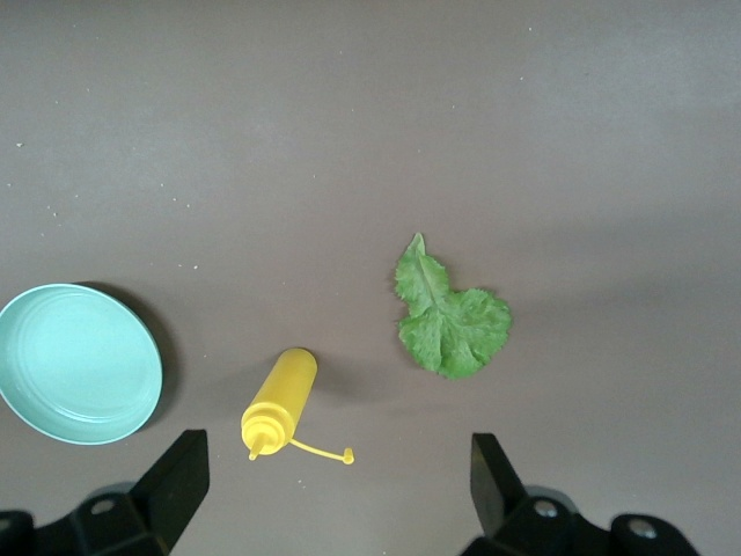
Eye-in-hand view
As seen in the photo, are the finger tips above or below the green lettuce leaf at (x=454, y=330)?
Below
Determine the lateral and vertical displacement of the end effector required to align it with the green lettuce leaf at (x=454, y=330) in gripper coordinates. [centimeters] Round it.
10 centimeters right, 4 centimeters down
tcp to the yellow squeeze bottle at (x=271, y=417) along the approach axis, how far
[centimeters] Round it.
21 centimeters
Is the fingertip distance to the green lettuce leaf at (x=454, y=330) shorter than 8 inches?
Nope
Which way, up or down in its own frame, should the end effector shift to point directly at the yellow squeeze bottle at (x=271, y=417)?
Down
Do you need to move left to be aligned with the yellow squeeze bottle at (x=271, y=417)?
Yep
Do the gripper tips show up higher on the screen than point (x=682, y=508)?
Yep
